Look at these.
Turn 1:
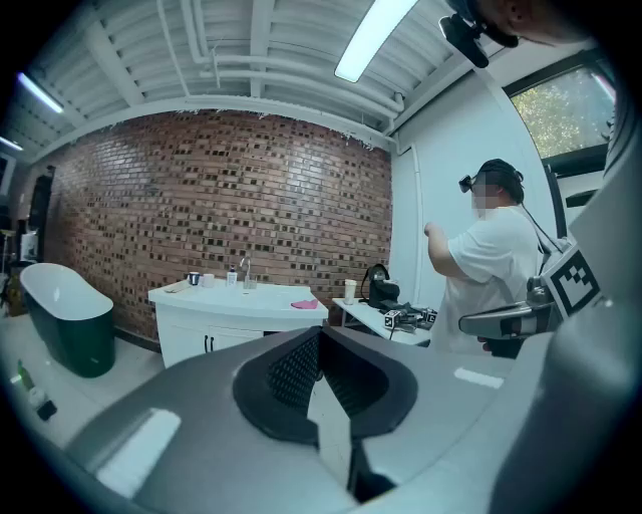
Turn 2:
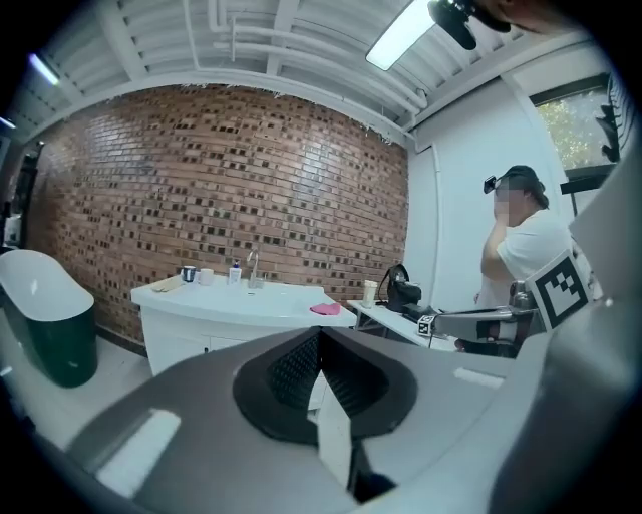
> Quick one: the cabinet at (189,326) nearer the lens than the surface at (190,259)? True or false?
true
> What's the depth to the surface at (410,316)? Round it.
34 in.
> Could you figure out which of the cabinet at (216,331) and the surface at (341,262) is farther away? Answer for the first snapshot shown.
That's the surface at (341,262).
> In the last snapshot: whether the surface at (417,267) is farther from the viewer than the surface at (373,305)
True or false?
true
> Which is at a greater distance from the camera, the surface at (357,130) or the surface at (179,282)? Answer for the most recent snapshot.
The surface at (357,130) is the more distant one.
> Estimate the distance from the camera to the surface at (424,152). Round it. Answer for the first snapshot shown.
Its depth is about 46 in.
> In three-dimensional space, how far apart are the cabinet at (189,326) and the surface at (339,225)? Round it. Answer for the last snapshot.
45 in or so.
